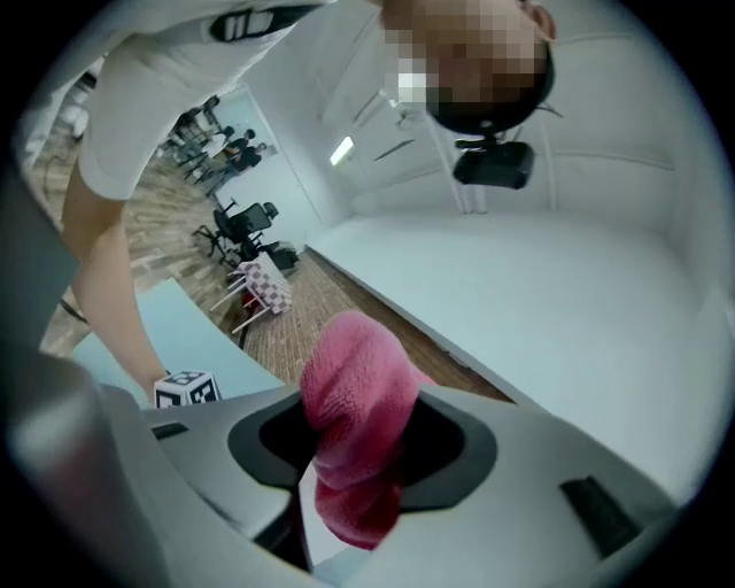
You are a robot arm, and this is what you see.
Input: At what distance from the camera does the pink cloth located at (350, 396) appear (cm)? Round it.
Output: 6 cm.
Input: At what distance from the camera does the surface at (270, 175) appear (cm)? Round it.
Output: 321 cm.
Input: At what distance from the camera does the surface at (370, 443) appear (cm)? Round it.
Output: 7 cm.
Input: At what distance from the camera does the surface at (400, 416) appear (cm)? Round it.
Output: 7 cm.
